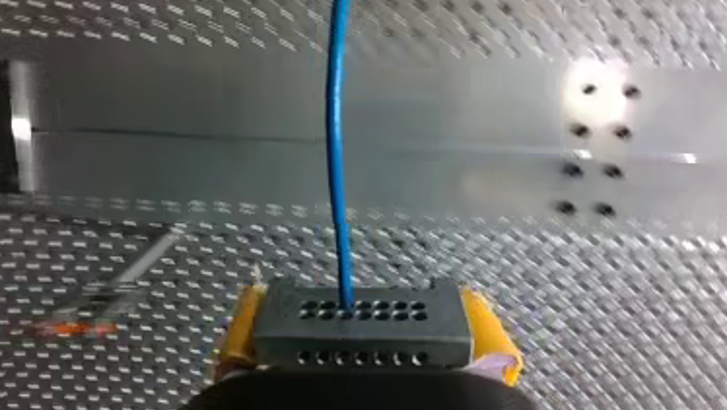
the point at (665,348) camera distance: 19.1 inches.
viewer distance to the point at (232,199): 17.8 inches.
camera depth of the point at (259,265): 18.4 inches.
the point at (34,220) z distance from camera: 18.1 inches.
